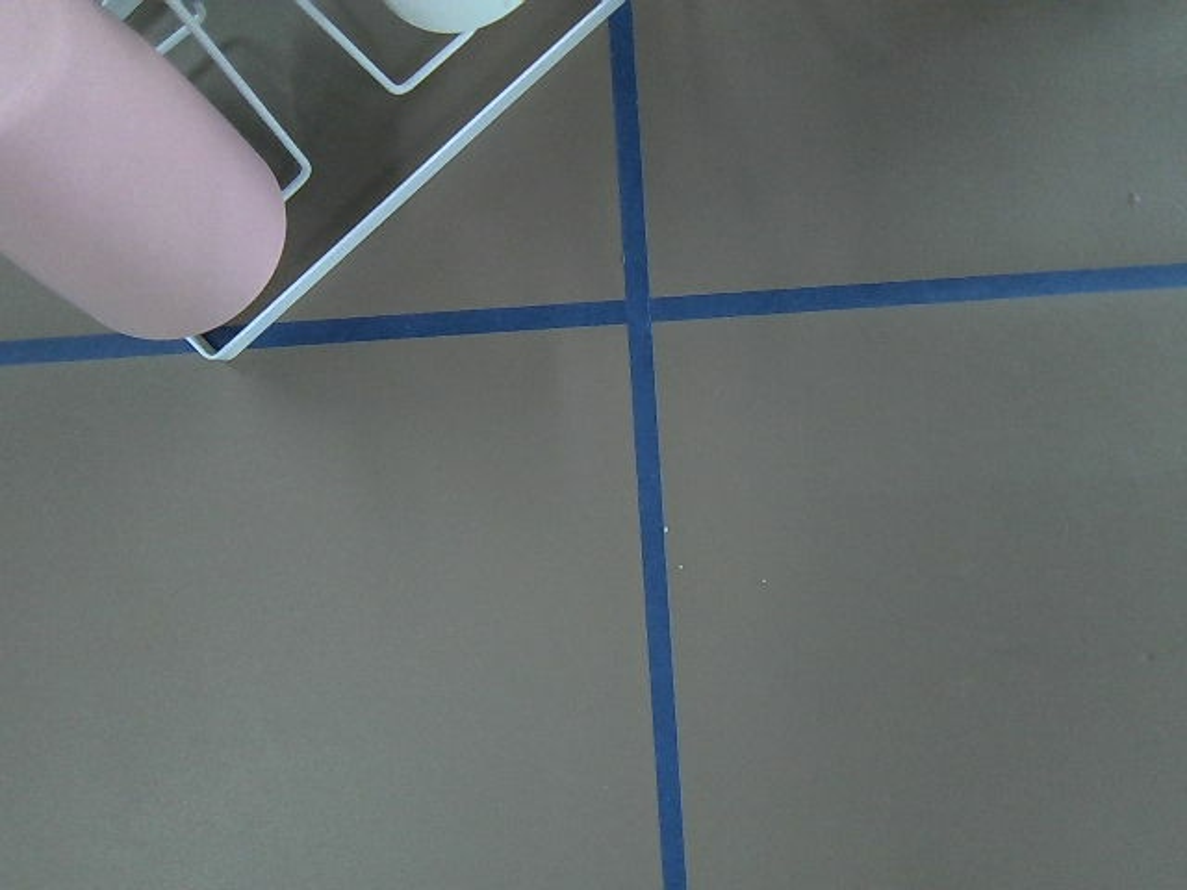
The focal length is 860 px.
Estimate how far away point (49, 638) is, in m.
0.356
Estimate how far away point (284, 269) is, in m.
0.349
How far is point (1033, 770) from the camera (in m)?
0.364
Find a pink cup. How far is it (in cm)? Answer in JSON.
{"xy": [141, 208], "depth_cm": 23.3}
